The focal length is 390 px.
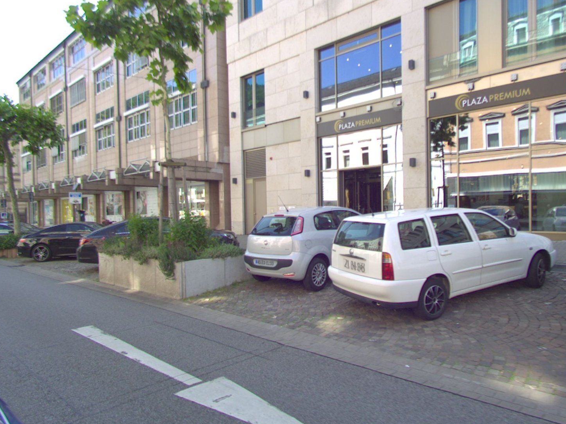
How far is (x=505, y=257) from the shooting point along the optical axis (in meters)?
5.61

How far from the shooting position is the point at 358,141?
4300 centimetres

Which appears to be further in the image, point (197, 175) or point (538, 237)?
point (197, 175)

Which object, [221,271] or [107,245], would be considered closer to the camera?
[221,271]

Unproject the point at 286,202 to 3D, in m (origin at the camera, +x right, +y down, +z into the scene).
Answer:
(0.20, -0.42, 17.70)

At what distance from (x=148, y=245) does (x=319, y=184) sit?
9.23m

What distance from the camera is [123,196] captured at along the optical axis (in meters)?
29.6

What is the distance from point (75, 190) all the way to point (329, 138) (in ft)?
77.2

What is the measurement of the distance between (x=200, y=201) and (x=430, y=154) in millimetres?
14728

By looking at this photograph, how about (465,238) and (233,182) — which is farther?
(233,182)

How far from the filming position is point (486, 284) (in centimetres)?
549

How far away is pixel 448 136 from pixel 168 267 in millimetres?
19158

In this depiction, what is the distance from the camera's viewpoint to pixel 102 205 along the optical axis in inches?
1281

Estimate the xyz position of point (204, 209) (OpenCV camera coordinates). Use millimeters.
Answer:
(-4426, -139, 22435)

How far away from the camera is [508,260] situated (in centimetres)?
570

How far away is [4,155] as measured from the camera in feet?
61.2

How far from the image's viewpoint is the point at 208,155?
21.4m

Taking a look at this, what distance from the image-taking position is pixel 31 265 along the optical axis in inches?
605

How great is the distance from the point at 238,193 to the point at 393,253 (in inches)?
618

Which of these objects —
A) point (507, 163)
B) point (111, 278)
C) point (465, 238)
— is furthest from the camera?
point (507, 163)

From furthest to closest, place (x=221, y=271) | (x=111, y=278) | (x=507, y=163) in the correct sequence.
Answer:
(x=507, y=163)
(x=111, y=278)
(x=221, y=271)

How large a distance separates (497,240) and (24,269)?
15.2 meters

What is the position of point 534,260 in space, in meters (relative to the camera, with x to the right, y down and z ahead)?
(4.05, 0.76, 6.00)
